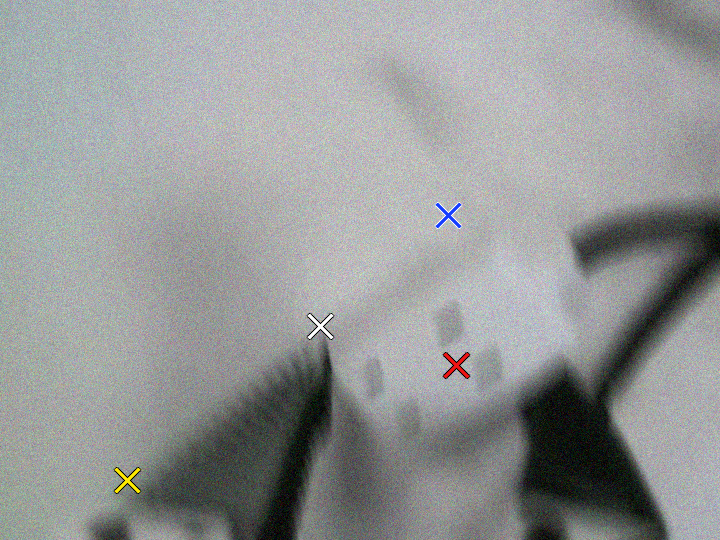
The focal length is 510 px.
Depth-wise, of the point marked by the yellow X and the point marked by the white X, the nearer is the point marked by the white X.
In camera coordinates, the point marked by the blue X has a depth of 4in.
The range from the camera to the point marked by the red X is 4in.
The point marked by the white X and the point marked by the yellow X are 4in apart.
